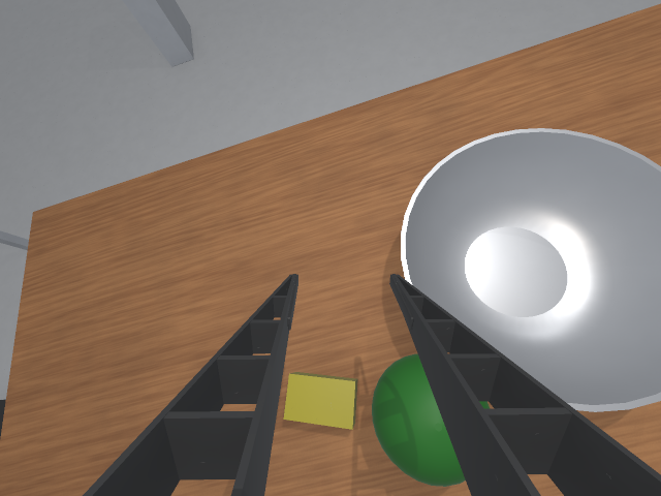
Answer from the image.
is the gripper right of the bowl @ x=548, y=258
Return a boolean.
false
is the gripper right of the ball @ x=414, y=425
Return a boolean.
false
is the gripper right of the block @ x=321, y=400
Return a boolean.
true
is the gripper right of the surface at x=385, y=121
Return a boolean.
false
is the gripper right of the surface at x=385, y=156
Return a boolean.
false
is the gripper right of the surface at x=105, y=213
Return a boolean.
true
